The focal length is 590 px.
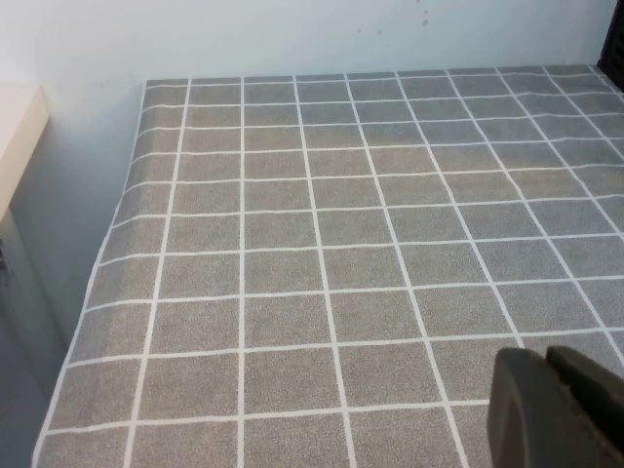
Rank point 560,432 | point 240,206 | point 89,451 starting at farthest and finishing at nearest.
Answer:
point 240,206
point 89,451
point 560,432

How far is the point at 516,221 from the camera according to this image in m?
0.392

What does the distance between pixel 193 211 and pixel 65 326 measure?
38.4 cm

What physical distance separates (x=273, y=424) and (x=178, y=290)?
10.2cm

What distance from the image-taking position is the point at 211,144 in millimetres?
454

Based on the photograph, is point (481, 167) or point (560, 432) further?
point (481, 167)

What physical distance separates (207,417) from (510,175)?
0.286 metres

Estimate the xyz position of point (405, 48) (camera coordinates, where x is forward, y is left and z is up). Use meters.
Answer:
(0.552, -0.090, 0.181)

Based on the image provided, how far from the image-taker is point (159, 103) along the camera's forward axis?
0.500 meters

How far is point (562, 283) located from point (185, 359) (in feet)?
0.719

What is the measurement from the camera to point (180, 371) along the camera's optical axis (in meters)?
0.291

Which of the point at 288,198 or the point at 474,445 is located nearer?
the point at 474,445

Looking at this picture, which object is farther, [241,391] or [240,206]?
[240,206]

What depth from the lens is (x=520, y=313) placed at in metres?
0.328

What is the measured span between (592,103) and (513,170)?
147 mm

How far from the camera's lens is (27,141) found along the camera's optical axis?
487mm

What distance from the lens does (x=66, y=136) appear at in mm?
550

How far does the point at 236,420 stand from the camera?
0.272 metres

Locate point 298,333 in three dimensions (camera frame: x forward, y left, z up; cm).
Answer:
(31.3, 0.5, -4.9)

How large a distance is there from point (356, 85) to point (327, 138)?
0.322 ft

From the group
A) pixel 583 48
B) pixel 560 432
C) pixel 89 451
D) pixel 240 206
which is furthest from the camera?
pixel 583 48

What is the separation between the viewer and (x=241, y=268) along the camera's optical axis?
34.9cm

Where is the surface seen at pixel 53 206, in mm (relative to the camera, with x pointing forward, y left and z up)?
(593, 255, 36)
